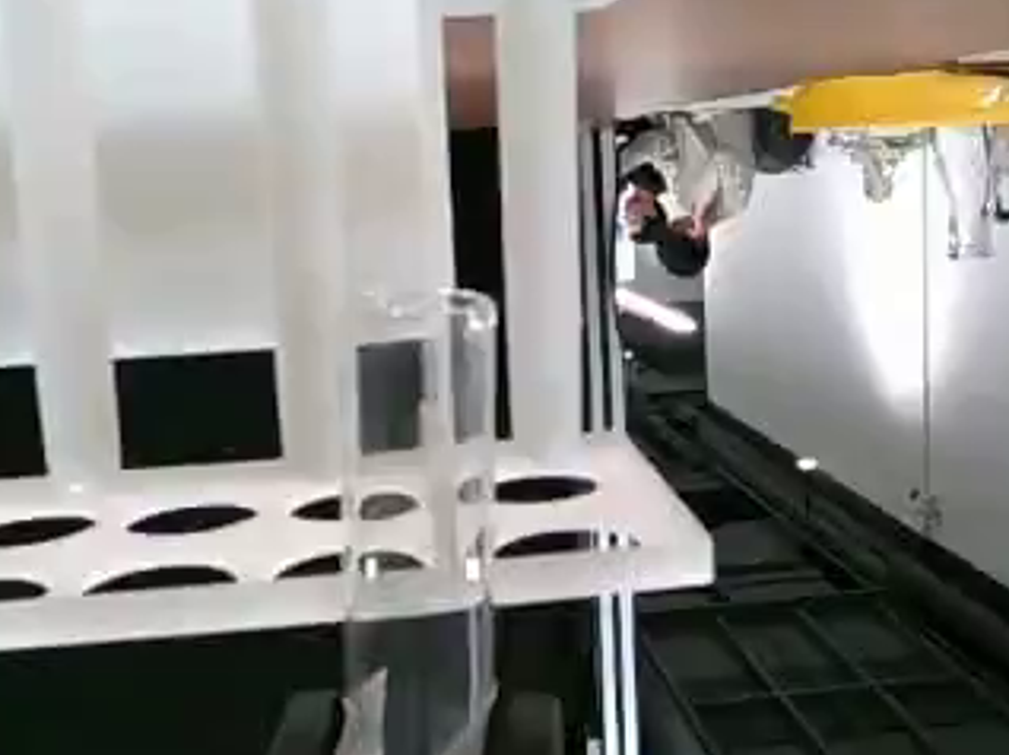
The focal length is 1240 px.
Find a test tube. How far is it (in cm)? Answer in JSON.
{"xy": [420, 423], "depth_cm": 13.4}
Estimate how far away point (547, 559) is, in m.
0.166
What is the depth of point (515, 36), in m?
0.141
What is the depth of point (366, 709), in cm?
13.9
